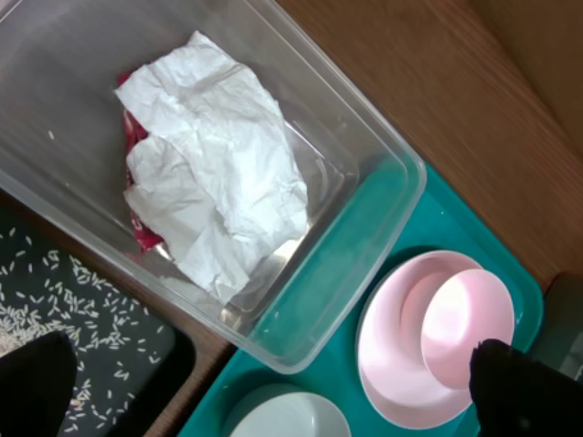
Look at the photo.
Is the separation between the pale pink plate @ (x=414, y=403) and the tool tip below 20 cm? Yes or no?
Answer:
no
Is the separation between the white napkin @ (x=217, y=193) and the tool tip below 31 cm? Yes or no?
Answer:
yes
